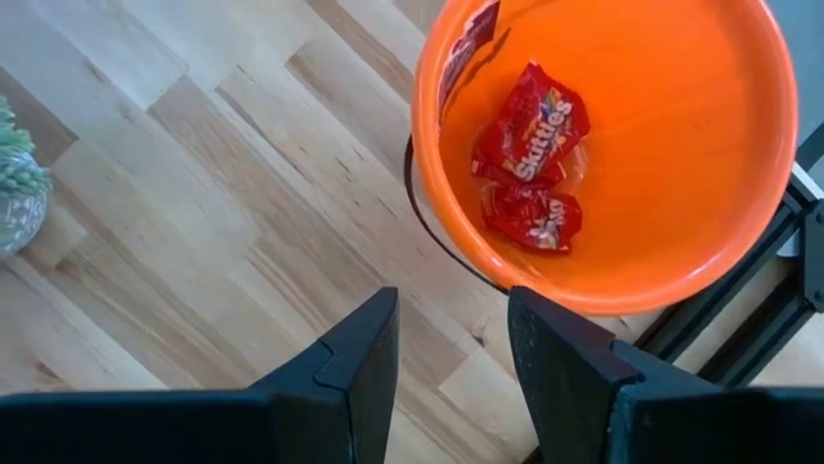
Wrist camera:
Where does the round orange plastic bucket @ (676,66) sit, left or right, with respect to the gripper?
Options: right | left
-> right
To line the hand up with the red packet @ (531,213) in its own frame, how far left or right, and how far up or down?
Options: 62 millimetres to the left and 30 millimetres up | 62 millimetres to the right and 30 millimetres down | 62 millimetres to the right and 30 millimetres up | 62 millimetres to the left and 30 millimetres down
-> 62 millimetres to the right and 30 millimetres down
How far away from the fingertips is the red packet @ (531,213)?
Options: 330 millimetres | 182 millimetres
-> 182 millimetres
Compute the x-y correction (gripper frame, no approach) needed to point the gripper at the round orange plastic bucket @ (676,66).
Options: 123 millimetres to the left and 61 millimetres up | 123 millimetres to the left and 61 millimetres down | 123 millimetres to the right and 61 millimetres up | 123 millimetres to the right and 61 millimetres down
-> 123 millimetres to the right and 61 millimetres up
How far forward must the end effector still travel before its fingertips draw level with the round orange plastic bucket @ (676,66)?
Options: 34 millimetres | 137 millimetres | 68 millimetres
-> 137 millimetres
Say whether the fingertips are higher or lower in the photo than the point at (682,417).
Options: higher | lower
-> higher
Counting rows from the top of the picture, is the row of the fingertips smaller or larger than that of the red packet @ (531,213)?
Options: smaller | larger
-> larger
